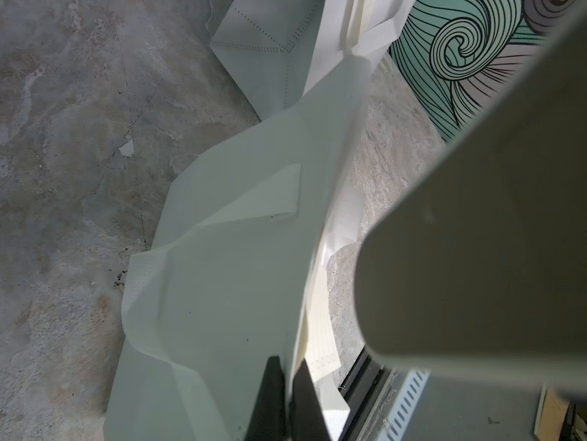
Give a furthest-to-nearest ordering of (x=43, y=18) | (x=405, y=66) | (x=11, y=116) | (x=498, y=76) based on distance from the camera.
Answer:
(x=405, y=66) → (x=498, y=76) → (x=43, y=18) → (x=11, y=116)

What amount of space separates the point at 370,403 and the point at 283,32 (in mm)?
469

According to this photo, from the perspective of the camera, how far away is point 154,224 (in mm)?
274

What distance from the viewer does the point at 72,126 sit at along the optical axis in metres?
0.258

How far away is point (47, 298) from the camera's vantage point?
0.724 ft

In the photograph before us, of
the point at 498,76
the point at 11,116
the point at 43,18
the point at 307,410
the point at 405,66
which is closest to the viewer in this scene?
the point at 307,410

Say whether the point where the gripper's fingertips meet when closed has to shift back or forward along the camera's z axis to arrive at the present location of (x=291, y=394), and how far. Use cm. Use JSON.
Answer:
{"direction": "back", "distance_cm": 1.9}

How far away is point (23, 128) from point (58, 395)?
0.244 meters

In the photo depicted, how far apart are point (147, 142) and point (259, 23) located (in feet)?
0.617

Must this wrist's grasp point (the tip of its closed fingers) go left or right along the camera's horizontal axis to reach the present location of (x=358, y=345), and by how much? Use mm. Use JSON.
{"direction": "right", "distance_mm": 99}

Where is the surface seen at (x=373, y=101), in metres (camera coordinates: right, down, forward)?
(0.158, -0.220, 0.500)

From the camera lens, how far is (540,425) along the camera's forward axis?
0.514 metres

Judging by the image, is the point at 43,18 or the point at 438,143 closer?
the point at 43,18

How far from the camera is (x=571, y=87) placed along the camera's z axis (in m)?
0.034

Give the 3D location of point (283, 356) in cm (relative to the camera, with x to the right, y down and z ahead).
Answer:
(-0.4, 4.6, 8.8)

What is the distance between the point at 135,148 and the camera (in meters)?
0.282

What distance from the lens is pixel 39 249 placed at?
225 mm

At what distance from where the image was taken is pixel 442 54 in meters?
0.567

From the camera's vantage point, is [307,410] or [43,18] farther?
[43,18]

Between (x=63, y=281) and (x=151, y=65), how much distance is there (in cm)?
25.6

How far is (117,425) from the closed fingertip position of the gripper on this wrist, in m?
0.220

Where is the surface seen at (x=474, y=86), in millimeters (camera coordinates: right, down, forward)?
(399, -277, 567)

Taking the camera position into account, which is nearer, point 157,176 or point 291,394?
point 291,394

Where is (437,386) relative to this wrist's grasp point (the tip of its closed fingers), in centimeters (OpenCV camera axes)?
(24.3, 20.6, 32.3)

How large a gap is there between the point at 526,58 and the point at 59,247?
2.588 ft

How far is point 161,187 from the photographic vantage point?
28.6 cm

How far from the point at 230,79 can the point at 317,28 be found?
0.153m
